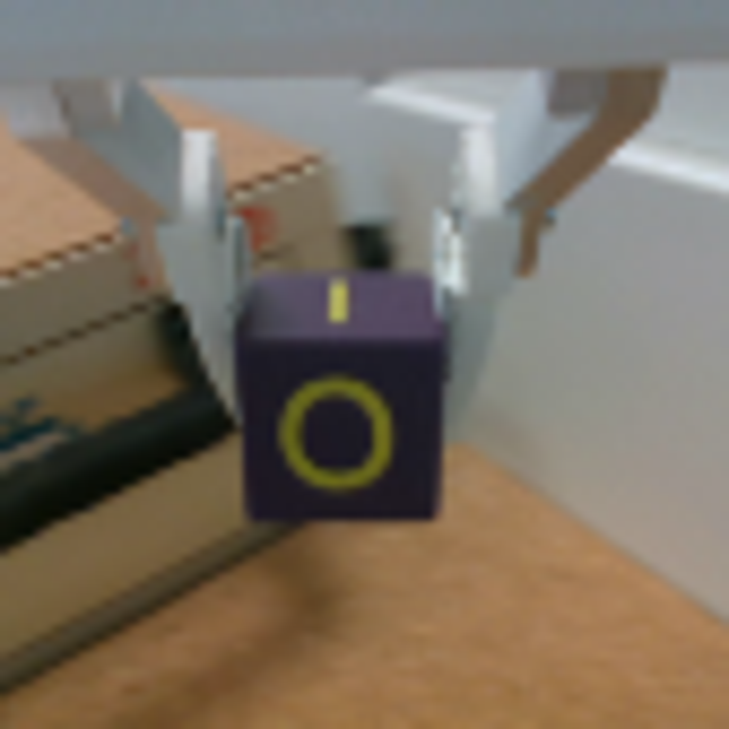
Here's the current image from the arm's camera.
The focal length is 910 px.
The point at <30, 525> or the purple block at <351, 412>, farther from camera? point at <30, 525>
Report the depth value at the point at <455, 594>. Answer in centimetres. 43
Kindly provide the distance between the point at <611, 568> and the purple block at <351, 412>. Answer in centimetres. 29
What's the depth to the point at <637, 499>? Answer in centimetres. 41
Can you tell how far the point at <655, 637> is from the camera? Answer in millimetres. 397
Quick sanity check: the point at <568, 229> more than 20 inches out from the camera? No.
